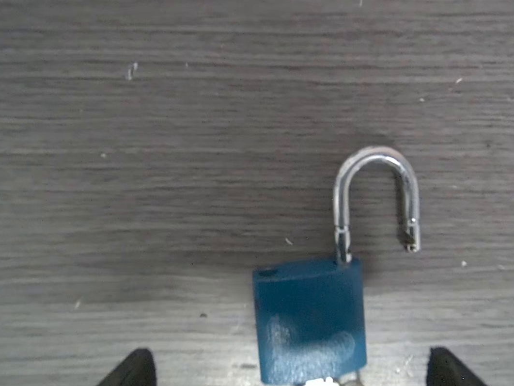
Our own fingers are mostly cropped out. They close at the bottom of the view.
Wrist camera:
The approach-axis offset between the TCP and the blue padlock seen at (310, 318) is 0.015 m.
